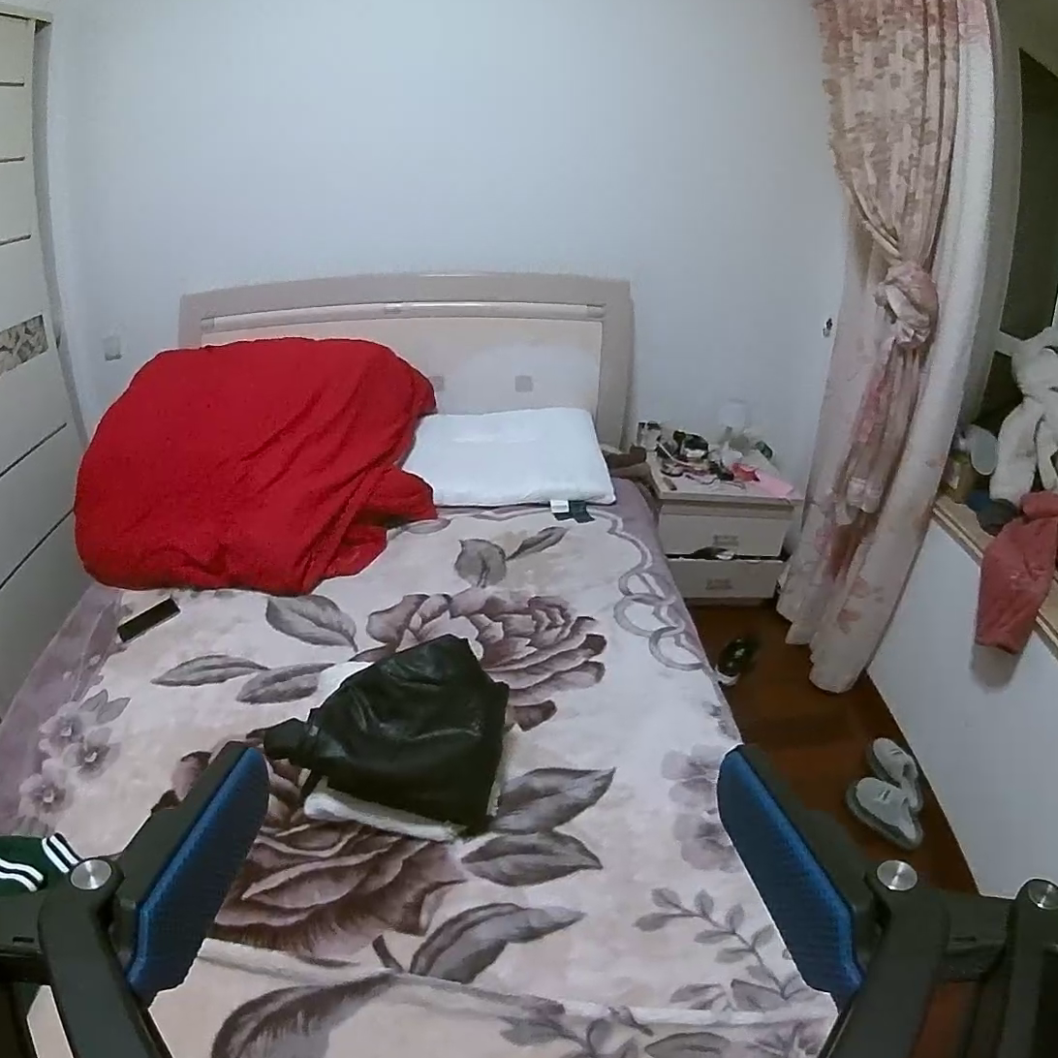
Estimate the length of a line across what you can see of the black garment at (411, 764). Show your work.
Real size ≈ 28.6 cm
Edges: (355, 672), (457, 838)
Apparent size = √((457 − 355)² + (838 − 672)²) = 195 px
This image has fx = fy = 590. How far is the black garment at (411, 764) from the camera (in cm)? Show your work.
Depth = focal length × real size ÷ apparent size = 590 × 28.6 ÷ 195 = 86.5 cm
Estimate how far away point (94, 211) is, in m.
1.40
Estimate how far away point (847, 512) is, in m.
1.40
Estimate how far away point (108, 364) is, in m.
1.75
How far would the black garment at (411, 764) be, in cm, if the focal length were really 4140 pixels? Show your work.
Depth = focal length × real size ÷ apparent size = 4140 × 28.6 ÷ 195 = 607.2 cm
